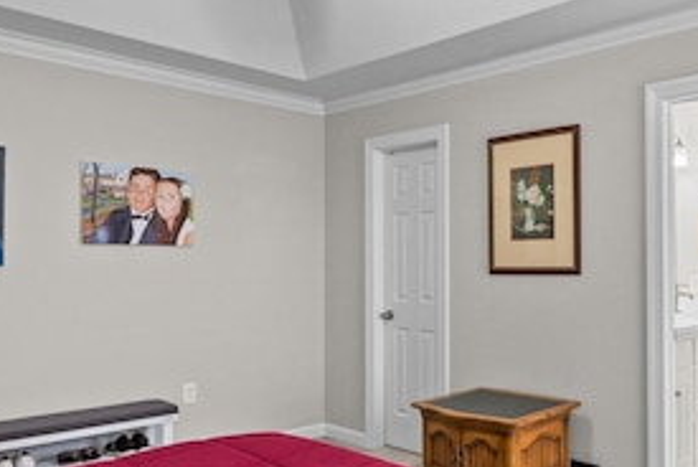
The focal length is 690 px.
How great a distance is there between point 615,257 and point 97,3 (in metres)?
2.88

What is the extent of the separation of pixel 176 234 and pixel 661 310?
2.97 m

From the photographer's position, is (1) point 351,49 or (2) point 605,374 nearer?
(2) point 605,374

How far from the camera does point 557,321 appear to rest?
3.62 metres

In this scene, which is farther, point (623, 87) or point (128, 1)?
point (128, 1)

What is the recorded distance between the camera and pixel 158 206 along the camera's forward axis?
4.60 meters

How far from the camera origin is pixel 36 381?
4188mm

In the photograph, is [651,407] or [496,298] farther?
[496,298]

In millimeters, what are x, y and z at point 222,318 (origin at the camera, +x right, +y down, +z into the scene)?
(-753, 559, 4797)

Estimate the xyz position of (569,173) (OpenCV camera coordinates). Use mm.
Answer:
(1186, -319, 3551)

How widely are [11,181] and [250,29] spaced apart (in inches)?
58.5

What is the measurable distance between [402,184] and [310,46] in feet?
3.40

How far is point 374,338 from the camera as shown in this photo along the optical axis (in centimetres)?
481

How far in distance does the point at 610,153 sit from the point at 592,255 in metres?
0.54

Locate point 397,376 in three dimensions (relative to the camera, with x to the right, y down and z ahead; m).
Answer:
(0.36, 0.98, 4.75)

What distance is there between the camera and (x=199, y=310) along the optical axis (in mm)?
4708

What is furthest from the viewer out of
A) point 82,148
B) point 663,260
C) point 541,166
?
point 82,148

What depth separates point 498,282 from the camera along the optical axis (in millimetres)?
3969

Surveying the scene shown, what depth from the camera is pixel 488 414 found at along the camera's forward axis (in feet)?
10.9

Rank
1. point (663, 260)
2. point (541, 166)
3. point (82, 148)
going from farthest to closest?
point (82, 148), point (541, 166), point (663, 260)

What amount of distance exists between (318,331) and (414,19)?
8.01ft

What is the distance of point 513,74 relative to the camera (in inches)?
153

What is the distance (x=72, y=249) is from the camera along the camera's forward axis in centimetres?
433
